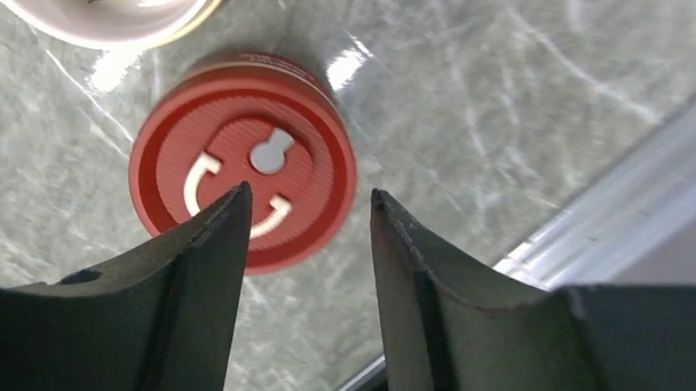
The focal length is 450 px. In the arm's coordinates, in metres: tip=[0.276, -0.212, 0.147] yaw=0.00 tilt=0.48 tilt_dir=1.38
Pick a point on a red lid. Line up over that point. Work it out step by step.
Red lid: at (250, 118)
Going straight down, the gripper lands at: (302, 115)
Gap right in the picture ≈ -0.025 m
Gap up in the picture ≈ 0.000 m
Picture right, in the arm's axes = (cos(yaw), sin(yaw)) = (cos(0.00), sin(0.00)) = (1.000, 0.000)
Picture up, in the arm's axes = (-sin(yaw), cos(yaw)) = (0.000, 1.000)
Move = gap right × picture right + gap up × picture up = -0.025 × (1.000, 0.000) + 0.000 × (0.000, 1.000) = (-0.025, 0.000) m
New position = tip + move = (0.276, -0.212) + (-0.025, 0.000) = (0.251, -0.212) m
Length of the move = √((-0.025)² + 0.000²) = 0.025 m
Lined up to begin with (within 0.02 m)? 0.025 ≥ 0.02, so no
